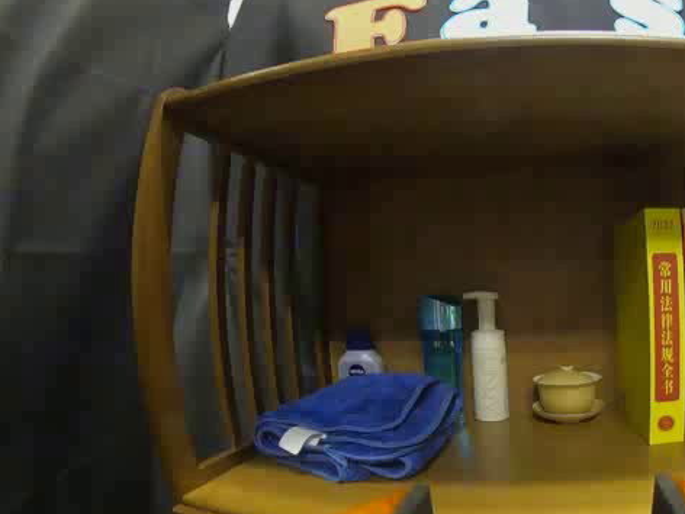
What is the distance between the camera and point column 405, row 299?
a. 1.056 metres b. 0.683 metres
b.
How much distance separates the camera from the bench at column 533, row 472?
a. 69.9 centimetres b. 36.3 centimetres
b.
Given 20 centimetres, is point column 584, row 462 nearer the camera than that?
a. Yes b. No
b.
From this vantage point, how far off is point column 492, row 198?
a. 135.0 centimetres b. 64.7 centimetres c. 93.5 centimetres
b.
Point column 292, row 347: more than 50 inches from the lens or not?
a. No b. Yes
a.
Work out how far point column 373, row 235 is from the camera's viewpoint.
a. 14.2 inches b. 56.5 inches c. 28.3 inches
c.
